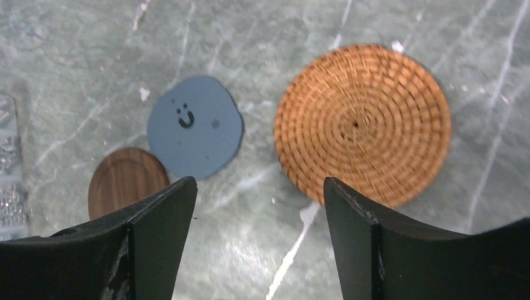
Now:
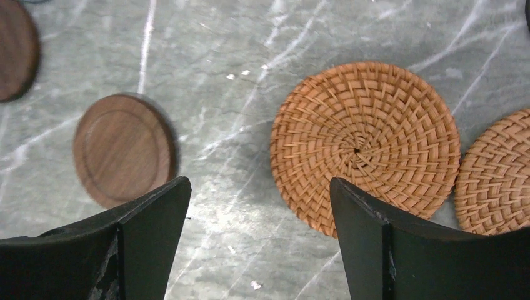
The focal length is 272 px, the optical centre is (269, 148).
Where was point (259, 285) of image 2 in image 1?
out of view
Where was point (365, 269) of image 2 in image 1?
on the gripper
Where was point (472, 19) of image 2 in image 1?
out of view
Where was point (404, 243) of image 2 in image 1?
on the gripper
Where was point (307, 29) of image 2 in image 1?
out of view
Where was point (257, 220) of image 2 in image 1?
out of view
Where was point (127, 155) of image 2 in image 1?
out of view
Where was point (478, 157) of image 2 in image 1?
out of view
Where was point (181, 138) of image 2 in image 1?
out of view
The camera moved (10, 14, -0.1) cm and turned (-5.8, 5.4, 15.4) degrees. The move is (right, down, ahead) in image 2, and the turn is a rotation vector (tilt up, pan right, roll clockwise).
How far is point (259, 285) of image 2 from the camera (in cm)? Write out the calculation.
In image 1: out of view, so can't triangulate
Depth by eye ≈ 18.9 cm
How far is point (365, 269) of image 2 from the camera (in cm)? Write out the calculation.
In image 1: it moves with the camera, so can't triangulate
Depth by eye ≈ 9.4 cm
